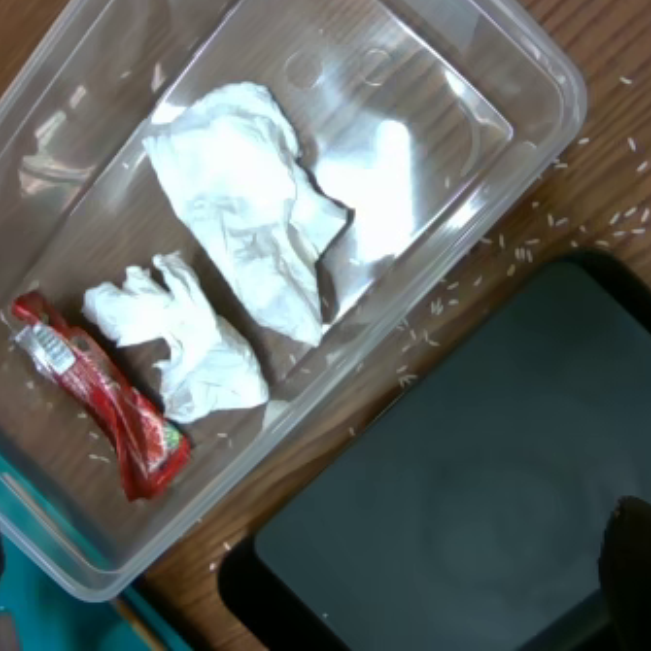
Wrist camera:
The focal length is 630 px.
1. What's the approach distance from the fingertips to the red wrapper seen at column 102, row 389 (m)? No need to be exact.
0.24 m
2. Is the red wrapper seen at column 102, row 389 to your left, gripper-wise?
yes
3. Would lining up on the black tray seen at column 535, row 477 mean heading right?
yes
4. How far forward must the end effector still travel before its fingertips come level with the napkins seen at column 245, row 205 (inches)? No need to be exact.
10 in
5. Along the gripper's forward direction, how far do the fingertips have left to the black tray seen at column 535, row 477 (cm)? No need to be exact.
20 cm
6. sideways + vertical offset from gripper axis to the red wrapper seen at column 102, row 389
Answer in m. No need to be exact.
0.11 m left, 0.13 m down
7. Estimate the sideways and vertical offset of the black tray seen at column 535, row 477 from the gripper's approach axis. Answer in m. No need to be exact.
0.13 m right, 0.16 m down
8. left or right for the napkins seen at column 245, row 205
left
